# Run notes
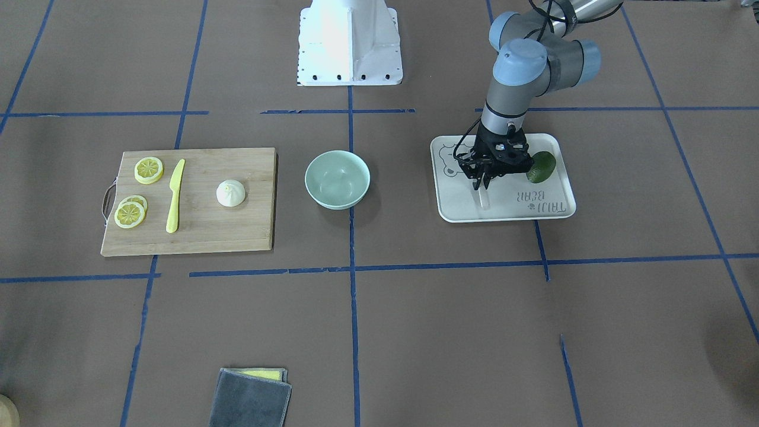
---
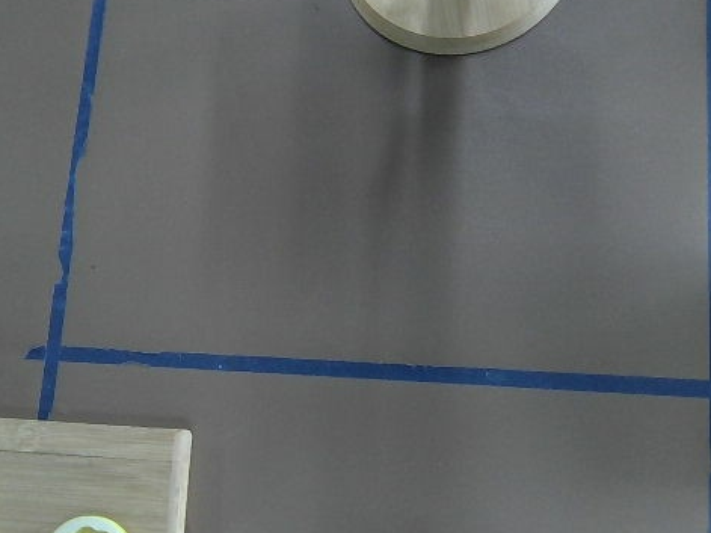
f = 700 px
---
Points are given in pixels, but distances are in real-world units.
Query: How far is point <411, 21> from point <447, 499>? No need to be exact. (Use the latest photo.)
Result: 29 cm
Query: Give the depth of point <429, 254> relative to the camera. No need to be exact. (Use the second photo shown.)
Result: 42 cm
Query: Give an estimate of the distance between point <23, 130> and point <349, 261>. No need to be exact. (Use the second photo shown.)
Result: 25 cm
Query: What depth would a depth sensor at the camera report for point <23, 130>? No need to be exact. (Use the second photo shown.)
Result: 48 cm
